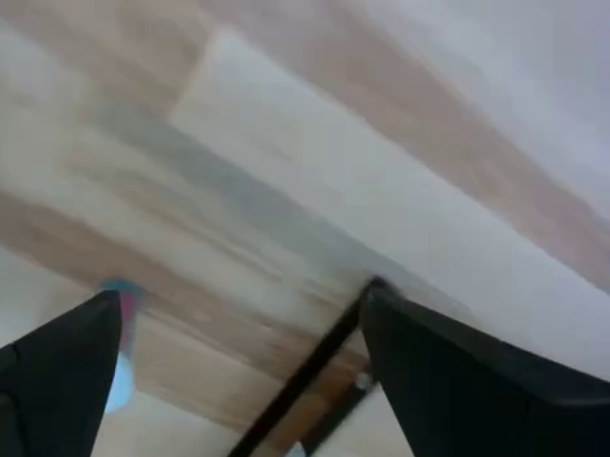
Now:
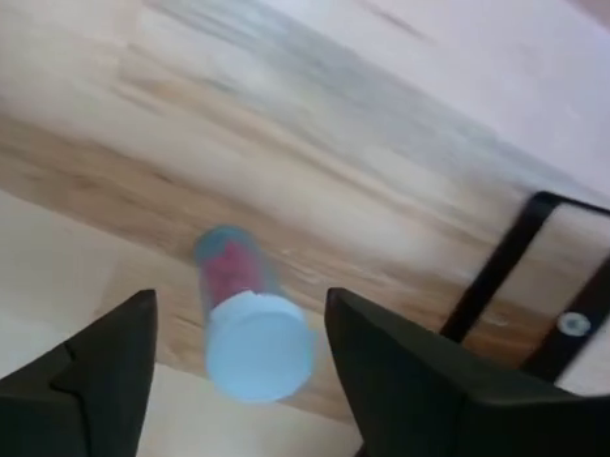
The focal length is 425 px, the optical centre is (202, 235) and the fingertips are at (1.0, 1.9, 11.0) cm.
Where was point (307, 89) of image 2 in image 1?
[199, 186]
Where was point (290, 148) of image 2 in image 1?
[187, 225]
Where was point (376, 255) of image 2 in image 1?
[252, 308]
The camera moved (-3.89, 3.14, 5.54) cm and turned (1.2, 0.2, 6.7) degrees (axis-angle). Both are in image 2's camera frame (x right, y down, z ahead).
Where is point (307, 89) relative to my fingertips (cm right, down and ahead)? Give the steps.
In image 1: (199, 186)
Lens distortion: small
Corrected for the turn = (199, 186) rotated by (-1.2, -0.2, -6.7) degrees = (192, 196)
Parallax in x = 192 - 307 = -115 px
Pixels from centre = 192 - 202 = -10 px
Depth = (focal length × move right - pixels from centre × move ahead) / parallax = (425 × (-3.89) - (-10) × 5.54) / (-115) = (-1653.25 - (-55.4)) / (-115) = -1597.85 / (-115) = 13.9 cm
Right of the camera = (x - centre x) × depth / focal length = (307 - 202) × 13.9 / 425 = 3.4 cm
Down from the camera = (y - centre y) × depth / focal length = (89 - 235) × 13.9 / 425 = -4.8 cm
Offset = (right, down, depth) - fingertips = (3.4, -4.8, 13.9) - (1.0, 1.9, 11.0) = (2.4, -6.7, 2.9) cm
Between the fingers? no
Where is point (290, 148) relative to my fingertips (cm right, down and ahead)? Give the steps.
In image 1: (187, 225)
Lens distortion: small
Corrected for the turn = (187, 225) rotated by (-1.2, -0.2, -6.7) degrees = (185, 236)
Parallax in x = 185 - 290 = -105 px
Pixels from centre = 185 - 202 = -17 px
Depth = (focal length × move right - pixels from centre × move ahead) / parallax = (425 × (-3.89) - (-17) × 5.54) / (-105) = (-1653.25 - (-94.18)) / (-105) = -1559.07 / (-105) = 14.8 cm
Right of the camera = (x - centre x) × depth / focal length = (290 - 202) × 14.8 / 425 = 3.1 cm
Down from the camera = (y - centre y) × depth / focal length = (148 - 235) × 14.8 / 425 = -3.0 cm
Offset = (right, down, depth) - fingertips = (3.1, -3.0, 14.8) - (1.0, 1.9, 11.0) = (2.1, -4.9, 3.8) cm
Between the fingers? no
